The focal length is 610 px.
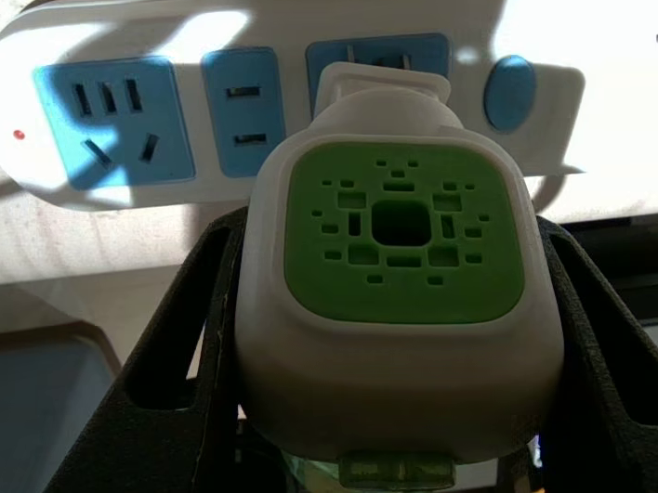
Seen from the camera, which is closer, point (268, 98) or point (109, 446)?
point (109, 446)

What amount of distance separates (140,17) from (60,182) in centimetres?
5.0

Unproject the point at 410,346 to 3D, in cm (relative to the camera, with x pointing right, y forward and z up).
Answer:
(1.0, 7.7, -1.3)

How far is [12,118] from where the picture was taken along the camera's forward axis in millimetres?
152

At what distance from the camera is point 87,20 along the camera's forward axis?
0.144 metres

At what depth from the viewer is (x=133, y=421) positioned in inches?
2.83

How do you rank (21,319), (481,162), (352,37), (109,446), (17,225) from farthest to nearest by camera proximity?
(21,319) → (17,225) → (352,37) → (481,162) → (109,446)

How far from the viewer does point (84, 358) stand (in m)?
1.278

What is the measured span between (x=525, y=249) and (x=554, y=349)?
1.5cm

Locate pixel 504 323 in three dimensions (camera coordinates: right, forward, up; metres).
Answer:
(0.023, 0.078, -0.010)

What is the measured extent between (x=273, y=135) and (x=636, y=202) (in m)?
0.142

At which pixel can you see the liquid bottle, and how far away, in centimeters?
(389, 475), 8.0 centimeters

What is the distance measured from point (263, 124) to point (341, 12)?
0.110 feet

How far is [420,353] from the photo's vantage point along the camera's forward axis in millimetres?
76

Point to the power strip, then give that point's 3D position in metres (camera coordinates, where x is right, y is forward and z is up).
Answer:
(383, 12), at (0.013, 0.147, 0.057)

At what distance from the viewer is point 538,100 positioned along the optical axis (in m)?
0.167

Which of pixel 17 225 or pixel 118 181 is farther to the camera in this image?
pixel 17 225

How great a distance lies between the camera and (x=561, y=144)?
7.09 inches

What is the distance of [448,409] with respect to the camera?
0.251 ft
